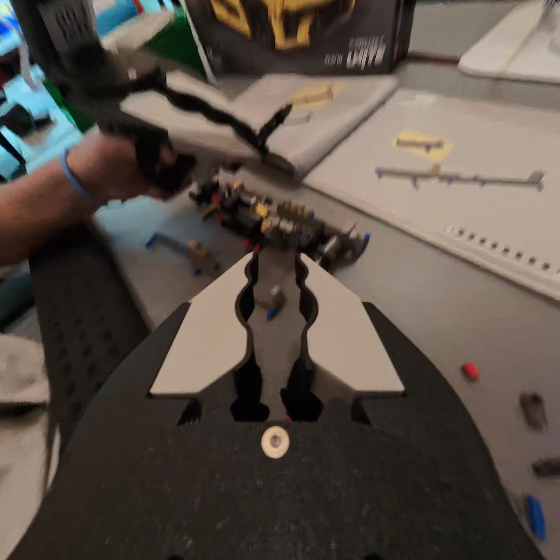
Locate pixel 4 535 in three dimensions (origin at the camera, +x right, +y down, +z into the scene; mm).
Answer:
(-218, 201, 186)

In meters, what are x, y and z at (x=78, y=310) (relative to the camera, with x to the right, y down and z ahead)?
(-0.217, 0.033, 0.253)

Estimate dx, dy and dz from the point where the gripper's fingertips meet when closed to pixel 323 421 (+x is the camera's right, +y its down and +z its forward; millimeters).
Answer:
(11, 49, -96)

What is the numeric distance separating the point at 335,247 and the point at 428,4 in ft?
1.774

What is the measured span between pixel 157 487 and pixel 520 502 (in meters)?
0.187

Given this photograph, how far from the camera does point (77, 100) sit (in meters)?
0.160

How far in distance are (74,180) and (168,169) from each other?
0.126 meters

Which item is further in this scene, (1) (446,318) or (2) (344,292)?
(1) (446,318)

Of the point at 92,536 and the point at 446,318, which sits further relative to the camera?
the point at 446,318

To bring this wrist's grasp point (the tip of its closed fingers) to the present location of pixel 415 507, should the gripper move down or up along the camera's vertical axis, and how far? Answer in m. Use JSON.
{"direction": "down", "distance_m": 0.055}

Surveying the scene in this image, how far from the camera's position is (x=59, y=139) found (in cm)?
59.7

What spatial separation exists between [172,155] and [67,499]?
196 mm

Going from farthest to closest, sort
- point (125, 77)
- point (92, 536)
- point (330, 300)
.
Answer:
1. point (125, 77)
2. point (330, 300)
3. point (92, 536)

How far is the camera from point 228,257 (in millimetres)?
260

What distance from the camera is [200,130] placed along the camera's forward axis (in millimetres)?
162

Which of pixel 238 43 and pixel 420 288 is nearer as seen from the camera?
pixel 420 288

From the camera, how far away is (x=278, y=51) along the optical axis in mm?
397

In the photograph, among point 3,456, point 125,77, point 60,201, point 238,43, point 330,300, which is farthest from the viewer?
point 238,43

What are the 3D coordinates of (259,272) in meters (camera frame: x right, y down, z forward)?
(-0.021, -0.008, 0.239)

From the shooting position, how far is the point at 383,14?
0.292 metres

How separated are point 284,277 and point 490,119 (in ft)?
0.895

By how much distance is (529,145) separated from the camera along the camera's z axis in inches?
8.64

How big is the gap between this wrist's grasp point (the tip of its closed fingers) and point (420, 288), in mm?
121

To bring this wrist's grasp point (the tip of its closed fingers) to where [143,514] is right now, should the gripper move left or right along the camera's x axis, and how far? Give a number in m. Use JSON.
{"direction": "left", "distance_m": 0.023}

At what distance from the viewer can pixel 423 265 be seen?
0.196 metres

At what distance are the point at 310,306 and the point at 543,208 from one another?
229 millimetres

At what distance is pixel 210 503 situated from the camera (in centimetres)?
4.1
